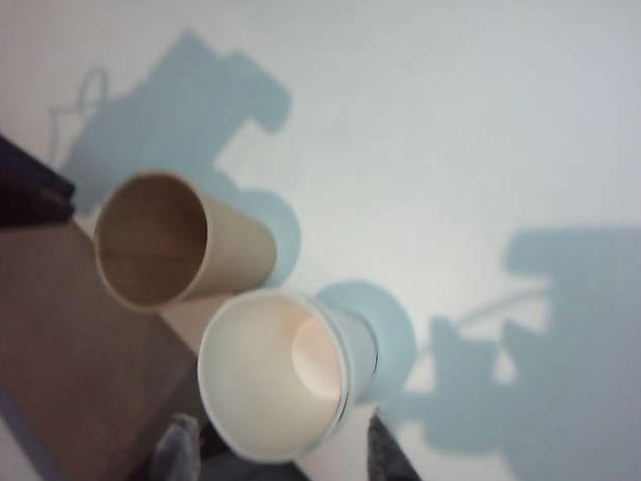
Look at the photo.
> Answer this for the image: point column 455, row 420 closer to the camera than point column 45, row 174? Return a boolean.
False
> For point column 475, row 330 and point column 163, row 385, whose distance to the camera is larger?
I think point column 163, row 385.
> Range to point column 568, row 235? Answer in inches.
About 10.2 inches.
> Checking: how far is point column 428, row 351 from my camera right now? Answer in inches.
About 11.0 inches.
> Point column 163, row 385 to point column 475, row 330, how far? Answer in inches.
My estimate is 45.7 inches.
